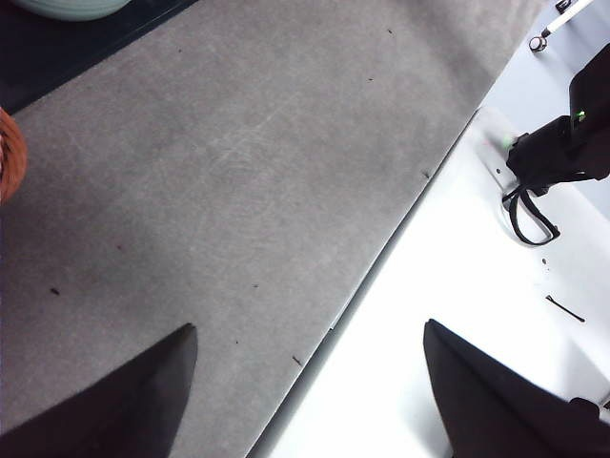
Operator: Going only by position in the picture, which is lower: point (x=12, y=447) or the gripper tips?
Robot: point (x=12, y=447)
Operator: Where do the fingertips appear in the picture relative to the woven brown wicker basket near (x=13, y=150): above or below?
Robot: below
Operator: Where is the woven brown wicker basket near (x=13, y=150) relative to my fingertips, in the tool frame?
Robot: 14 centimeters to the left, then 3 centimeters up, then 10 centimeters forward
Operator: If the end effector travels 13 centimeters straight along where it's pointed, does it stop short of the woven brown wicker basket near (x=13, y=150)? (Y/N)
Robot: N
